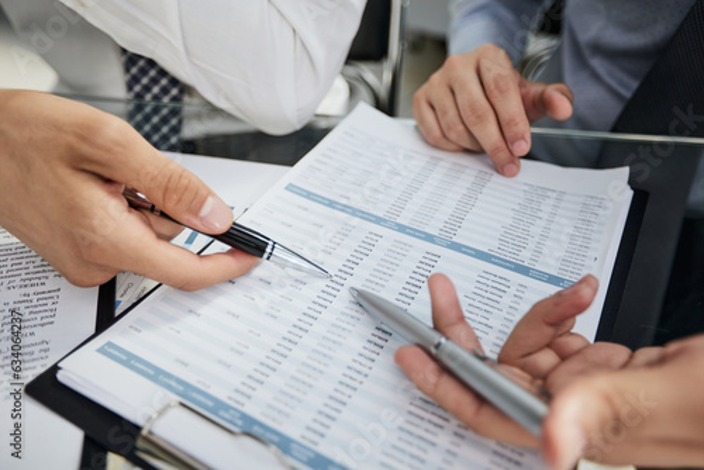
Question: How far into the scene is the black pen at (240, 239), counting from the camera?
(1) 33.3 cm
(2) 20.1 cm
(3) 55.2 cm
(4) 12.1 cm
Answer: (1)

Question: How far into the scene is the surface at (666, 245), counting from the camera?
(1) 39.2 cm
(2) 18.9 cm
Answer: (1)

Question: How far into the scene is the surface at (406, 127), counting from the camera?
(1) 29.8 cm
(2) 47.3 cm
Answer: (2)

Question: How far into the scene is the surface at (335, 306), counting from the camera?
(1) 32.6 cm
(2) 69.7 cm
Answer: (1)

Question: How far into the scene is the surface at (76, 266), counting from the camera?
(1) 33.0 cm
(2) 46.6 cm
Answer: (1)

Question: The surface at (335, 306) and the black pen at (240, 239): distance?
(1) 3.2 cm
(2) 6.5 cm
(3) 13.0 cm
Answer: (2)

